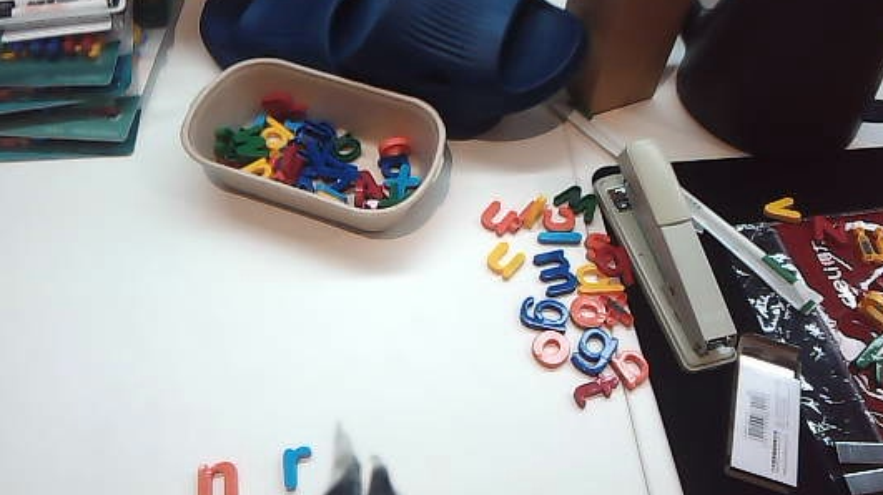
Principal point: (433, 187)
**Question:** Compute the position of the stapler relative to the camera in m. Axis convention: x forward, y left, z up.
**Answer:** 0.518, -0.144, -0.012

